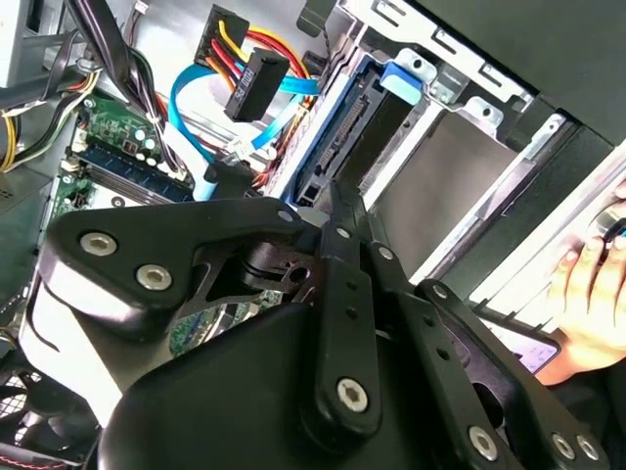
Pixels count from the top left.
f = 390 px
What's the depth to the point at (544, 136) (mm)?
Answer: 153mm
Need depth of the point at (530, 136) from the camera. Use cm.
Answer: 15.1cm
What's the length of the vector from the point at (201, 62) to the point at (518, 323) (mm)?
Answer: 422mm
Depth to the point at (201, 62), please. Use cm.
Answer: 15.8cm
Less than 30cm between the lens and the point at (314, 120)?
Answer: yes
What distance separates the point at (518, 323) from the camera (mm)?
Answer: 427mm
